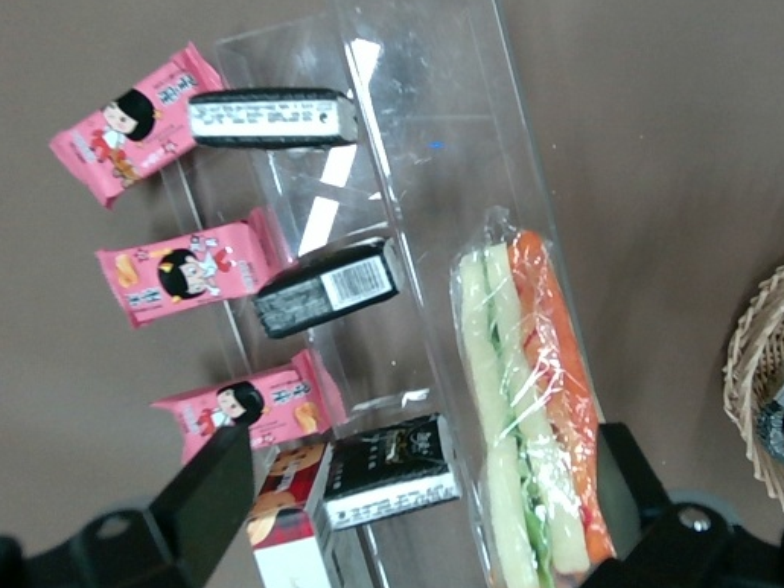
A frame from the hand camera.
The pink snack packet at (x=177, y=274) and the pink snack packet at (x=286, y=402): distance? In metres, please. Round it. 0.11
